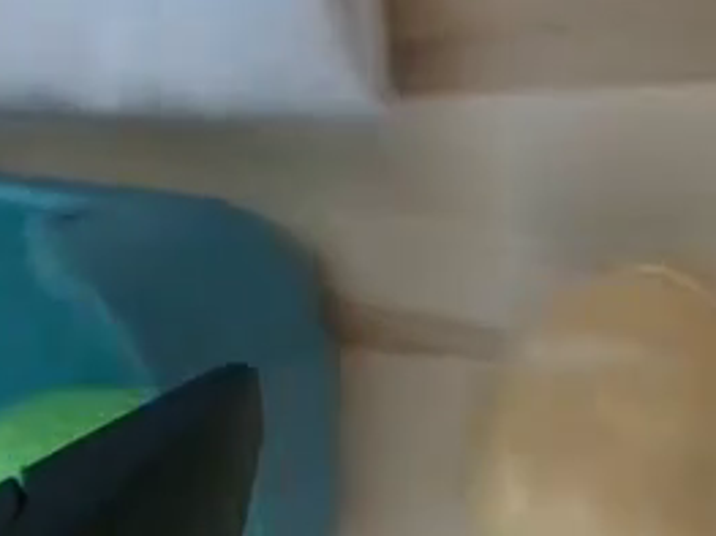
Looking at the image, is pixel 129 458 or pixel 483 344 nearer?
pixel 129 458

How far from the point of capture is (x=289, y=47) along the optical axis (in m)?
0.147

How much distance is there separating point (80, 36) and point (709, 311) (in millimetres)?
123

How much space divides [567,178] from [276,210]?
0.060 metres

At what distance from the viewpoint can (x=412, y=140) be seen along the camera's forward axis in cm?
16.0

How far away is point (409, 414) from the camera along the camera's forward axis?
0.176 m

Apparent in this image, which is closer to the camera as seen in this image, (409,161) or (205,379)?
(205,379)

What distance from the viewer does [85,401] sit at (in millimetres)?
181

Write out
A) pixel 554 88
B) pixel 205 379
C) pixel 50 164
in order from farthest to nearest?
pixel 50 164, pixel 554 88, pixel 205 379

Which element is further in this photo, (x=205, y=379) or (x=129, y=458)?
(x=205, y=379)

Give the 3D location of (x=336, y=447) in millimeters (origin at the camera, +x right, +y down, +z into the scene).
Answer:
(-4, 37, 184)

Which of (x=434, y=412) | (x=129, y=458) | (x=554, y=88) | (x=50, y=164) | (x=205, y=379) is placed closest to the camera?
(x=129, y=458)

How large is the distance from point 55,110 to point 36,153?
0.028m

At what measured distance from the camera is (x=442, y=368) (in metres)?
0.170

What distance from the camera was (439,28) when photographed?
0.500 feet

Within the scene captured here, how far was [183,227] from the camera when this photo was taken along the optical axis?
0.155 metres

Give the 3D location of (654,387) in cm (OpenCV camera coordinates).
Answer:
(4.2, 1.7, 12.1)

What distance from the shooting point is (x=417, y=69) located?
156 millimetres

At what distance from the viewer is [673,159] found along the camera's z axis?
13.9cm

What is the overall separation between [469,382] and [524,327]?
0.054 feet

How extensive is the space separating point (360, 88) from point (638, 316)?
0.059 metres

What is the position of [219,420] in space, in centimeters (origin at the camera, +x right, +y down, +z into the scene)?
(-1.4, 1.6, 9.5)

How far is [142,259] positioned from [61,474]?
64 mm
